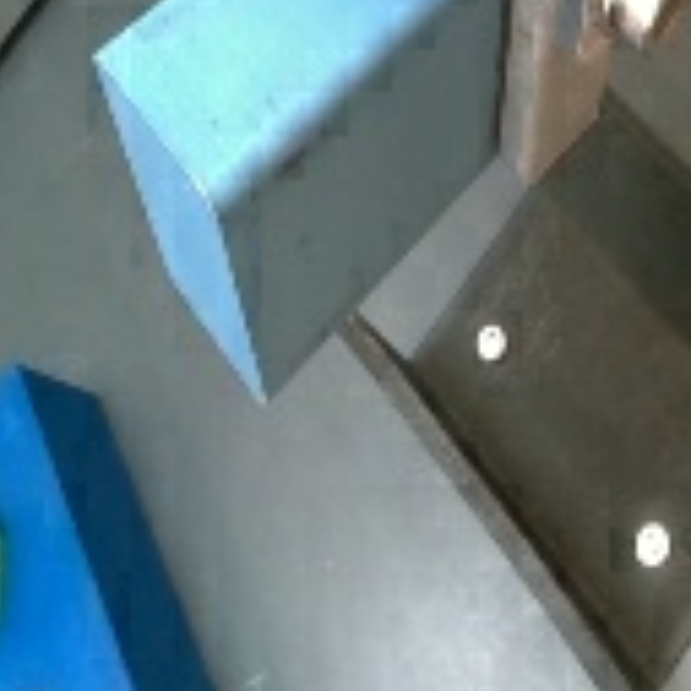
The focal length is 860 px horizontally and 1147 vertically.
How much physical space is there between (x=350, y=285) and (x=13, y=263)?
321 mm

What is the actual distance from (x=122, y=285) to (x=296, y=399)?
3.82 inches

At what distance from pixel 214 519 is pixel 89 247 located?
118 mm

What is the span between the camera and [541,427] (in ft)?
0.975

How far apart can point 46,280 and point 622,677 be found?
292 millimetres

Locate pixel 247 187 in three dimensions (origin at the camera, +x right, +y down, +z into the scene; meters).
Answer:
(-0.012, -0.015, 0.105)

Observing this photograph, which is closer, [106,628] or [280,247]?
[280,247]

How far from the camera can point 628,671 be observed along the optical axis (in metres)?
0.238

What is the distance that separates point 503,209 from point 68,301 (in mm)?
201

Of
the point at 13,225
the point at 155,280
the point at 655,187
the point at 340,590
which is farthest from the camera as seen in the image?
the point at 13,225

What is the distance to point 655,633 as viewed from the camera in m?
0.272

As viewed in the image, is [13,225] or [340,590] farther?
[13,225]

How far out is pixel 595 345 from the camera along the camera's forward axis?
0.967 ft

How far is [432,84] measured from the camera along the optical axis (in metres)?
0.120

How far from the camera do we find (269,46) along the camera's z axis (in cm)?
11.0

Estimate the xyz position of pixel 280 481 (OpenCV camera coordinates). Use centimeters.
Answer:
(-2.5, 3.9, 34.0)

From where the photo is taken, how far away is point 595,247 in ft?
0.987

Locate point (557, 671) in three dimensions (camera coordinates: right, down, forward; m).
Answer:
(0.071, 0.081, 0.288)

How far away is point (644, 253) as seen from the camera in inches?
11.19

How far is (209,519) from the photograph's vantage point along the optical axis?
0.348 metres

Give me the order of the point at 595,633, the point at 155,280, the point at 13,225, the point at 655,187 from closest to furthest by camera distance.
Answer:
the point at 595,633
the point at 655,187
the point at 155,280
the point at 13,225

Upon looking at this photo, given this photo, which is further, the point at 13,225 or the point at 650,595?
the point at 13,225

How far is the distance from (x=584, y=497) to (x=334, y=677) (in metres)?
0.103
